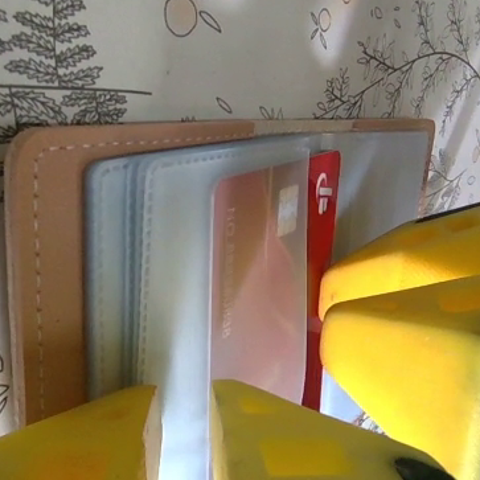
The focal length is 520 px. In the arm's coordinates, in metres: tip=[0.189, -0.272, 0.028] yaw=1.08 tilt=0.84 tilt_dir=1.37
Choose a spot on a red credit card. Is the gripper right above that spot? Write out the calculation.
Red credit card: at (323, 175)
Where the gripper would land: (163, 396)
Error right in the image ≈ 0.055 m
Error up in the image ≈ 0.035 m
Image right, in the arm's axes = (cos(yaw), sin(yaw)) = (cos(1.08), sin(1.08)) = (0.471, 0.882)
Image up, in the arm's axes = (-sin(yaw), cos(yaw)) = (-0.882, 0.471)
Move = error right · image right + error up · image up = 0.055 · (0.471, 0.882) + 0.035 · (-0.882, 0.471) = (-0.005, 0.065) m
Goal = tip + move = (0.189, -0.272) + (-0.005, 0.065) = (0.184, -0.207) m
Length of the move = √((-0.005)² + 0.065²) = 0.065 m
Lined up (within 0.02 m)? 0.065 ≥ 0.02, so no
